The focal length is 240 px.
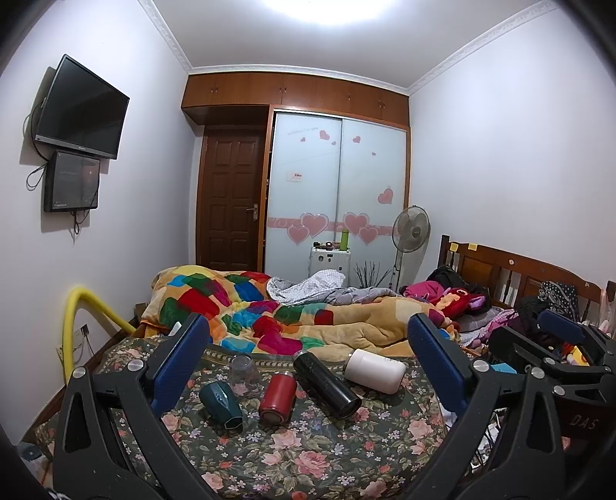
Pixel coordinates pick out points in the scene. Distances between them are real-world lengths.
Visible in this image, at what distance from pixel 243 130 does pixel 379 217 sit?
80.11 inches

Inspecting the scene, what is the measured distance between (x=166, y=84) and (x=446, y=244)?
2.897 meters

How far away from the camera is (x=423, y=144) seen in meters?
2.089

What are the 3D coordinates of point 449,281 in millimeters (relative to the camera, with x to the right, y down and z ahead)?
(958, 231, 1398)

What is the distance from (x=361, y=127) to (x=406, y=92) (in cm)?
82.1

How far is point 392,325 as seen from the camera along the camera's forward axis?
2.881 feet

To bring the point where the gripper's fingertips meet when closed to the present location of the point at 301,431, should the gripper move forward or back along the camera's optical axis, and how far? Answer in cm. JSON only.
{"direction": "forward", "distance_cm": 23.5}

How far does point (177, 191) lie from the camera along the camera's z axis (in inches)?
94.08

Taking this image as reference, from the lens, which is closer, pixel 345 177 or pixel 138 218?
pixel 138 218

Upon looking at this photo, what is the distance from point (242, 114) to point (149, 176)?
4.277 feet

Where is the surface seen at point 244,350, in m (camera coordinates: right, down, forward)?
(-0.224, 0.361, 0.752)

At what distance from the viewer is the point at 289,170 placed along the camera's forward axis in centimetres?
232.3

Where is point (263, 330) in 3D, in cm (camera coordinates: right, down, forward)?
(-17.7, 32.2, 87.7)

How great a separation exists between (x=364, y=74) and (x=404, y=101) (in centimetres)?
60.2

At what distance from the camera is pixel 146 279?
1780mm

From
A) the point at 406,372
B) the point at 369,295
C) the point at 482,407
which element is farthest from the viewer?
the point at 369,295

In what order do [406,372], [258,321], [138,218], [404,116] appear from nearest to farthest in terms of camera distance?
[406,372], [258,321], [138,218], [404,116]

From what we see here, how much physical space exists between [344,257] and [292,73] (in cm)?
205.4

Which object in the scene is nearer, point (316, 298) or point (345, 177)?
point (316, 298)

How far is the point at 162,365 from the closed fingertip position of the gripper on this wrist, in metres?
0.083

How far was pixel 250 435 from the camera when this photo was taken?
0.340m

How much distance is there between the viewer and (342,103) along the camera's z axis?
2.210 metres

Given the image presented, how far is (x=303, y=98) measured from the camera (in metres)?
2.155

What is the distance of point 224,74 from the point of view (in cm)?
199.3

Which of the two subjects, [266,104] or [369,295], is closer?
[369,295]

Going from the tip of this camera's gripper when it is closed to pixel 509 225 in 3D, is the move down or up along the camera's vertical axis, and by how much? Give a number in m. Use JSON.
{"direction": "up", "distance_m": 0.173}

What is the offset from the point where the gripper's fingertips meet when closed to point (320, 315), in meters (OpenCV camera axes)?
(0.052, 0.264, 0.885)
